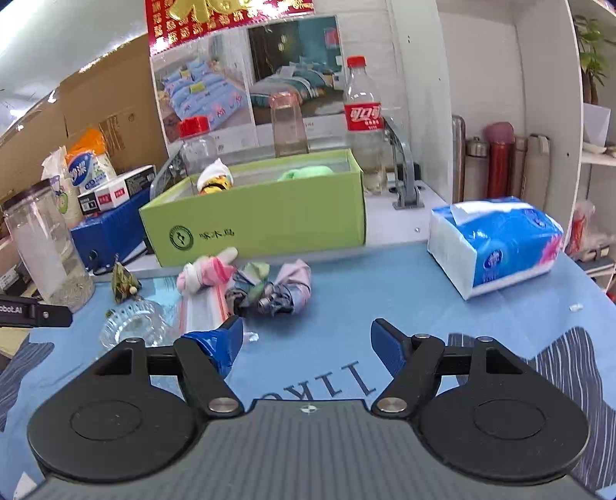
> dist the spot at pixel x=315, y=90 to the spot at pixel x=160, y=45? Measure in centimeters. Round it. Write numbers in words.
Thirty-seven centimetres.
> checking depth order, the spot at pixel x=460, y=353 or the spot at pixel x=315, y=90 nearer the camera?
The spot at pixel x=460, y=353.
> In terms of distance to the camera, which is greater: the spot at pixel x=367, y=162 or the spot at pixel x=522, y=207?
The spot at pixel x=367, y=162.
